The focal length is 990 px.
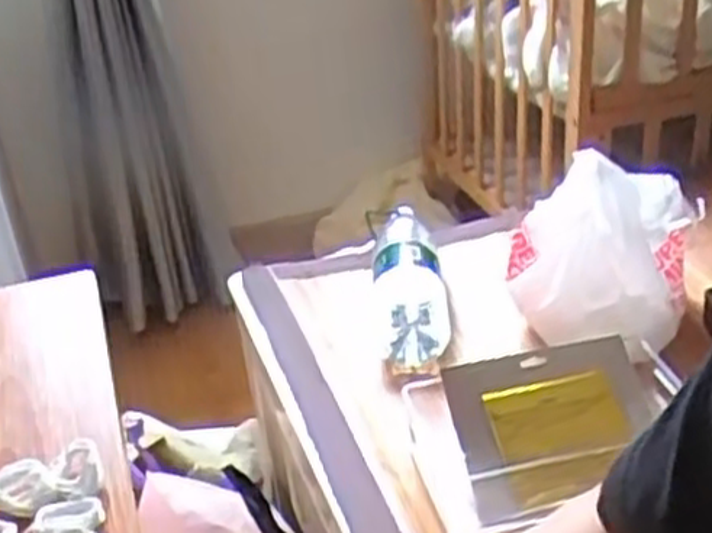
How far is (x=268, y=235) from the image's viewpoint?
7.172ft

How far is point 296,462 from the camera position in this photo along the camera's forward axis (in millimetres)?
1263

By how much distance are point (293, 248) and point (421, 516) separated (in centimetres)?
150.5

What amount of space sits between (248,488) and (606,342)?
39.3 cm

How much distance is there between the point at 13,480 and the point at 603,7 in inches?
42.85

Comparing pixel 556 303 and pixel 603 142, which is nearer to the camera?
pixel 556 303

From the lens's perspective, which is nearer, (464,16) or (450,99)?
(464,16)

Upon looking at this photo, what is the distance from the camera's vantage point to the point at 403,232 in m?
1.28

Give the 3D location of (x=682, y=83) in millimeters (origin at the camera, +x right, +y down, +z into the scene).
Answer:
(464, -261, 1406)

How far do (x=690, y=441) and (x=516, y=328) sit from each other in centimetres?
87.1

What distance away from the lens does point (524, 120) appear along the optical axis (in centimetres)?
159.5

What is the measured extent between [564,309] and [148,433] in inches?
24.94

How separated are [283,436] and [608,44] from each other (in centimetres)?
69.3

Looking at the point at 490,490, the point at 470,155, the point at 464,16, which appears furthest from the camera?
the point at 470,155

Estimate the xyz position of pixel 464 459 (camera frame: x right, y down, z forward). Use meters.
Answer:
(0.105, 0.187, 0.956)

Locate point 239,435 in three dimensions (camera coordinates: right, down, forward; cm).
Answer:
(-16.0, 23.3, 136.7)

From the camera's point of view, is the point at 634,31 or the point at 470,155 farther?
the point at 470,155

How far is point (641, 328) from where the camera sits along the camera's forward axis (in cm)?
106.7

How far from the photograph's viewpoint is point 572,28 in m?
1.35

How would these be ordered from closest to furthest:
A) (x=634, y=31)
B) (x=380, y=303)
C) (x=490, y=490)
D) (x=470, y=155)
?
(x=490, y=490) < (x=380, y=303) < (x=634, y=31) < (x=470, y=155)

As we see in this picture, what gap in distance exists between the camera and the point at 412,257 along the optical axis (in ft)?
3.79

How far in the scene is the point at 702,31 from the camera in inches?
54.11

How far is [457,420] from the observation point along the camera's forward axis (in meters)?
0.94
